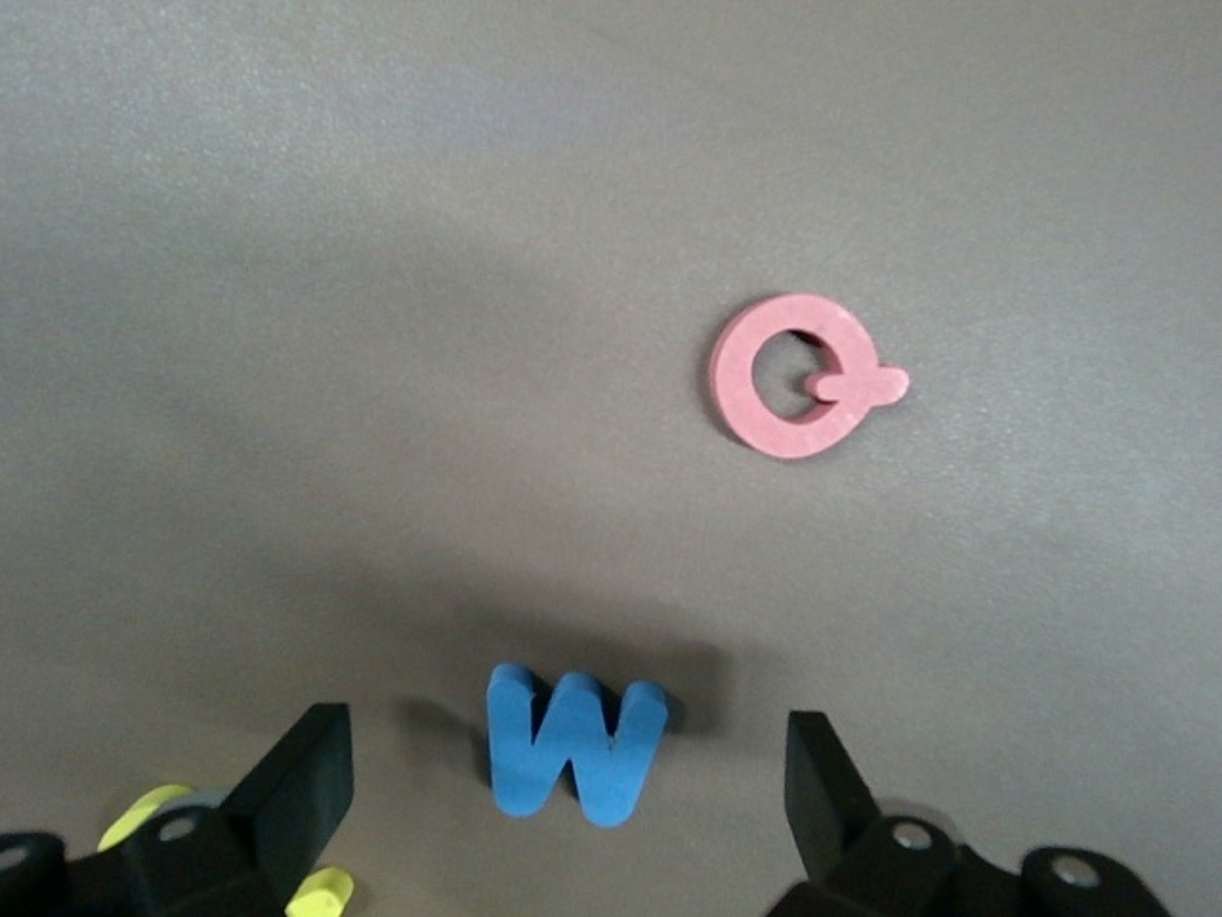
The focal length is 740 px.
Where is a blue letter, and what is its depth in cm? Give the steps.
Pixel: (527, 759)
Endpoints: (489, 736), (651, 758)
Size in pixels = √((651 - 489)² + (758 - 736)²) = 163 px
Physical size ≈ 3.5 cm
Depth = focal length × physical size / size in pixels = 740 × 3.5 / 163 = 15.9 cm
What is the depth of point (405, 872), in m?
0.17
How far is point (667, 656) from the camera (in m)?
0.16
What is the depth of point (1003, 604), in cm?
16.4
